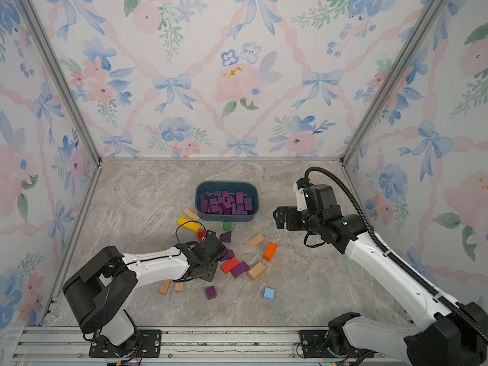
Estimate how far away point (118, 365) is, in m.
0.727
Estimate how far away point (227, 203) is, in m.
1.035
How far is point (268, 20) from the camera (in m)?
0.823
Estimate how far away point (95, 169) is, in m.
1.243
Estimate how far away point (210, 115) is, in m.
1.094
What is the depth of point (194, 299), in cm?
84.1
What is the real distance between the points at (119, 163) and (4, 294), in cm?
66.7
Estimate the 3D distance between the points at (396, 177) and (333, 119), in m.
0.331
